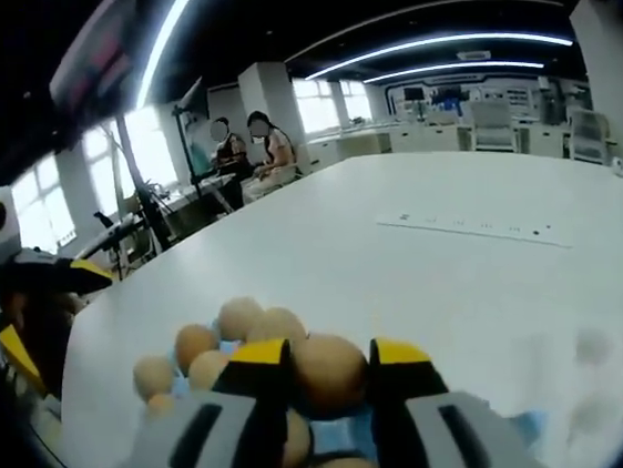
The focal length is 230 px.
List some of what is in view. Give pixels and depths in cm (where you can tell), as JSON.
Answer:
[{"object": "brown egg", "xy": [329, 373], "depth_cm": 8.6}, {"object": "egg tray", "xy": [333, 437]}]

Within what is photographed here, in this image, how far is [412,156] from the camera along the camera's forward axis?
2.400ft

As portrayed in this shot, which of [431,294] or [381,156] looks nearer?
[431,294]

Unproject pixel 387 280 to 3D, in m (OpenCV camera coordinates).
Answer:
(0.076, 0.047, 0.221)

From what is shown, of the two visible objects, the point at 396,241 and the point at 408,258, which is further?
the point at 396,241

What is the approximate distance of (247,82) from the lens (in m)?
3.62

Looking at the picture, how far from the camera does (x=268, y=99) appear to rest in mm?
3602

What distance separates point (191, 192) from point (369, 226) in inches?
75.72

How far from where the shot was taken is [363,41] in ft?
10.96

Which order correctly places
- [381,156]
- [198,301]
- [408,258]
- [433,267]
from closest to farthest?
[433,267]
[408,258]
[198,301]
[381,156]

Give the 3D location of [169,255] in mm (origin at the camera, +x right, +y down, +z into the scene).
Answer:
(-337, 51, 474)

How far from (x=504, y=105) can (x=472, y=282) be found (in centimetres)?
226.7

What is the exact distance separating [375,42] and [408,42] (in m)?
0.69

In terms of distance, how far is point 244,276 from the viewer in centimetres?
30.4

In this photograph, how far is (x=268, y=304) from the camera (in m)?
0.24

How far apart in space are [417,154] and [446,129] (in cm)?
158.6

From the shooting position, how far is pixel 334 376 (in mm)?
85

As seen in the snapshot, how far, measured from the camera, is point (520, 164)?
42.4 centimetres
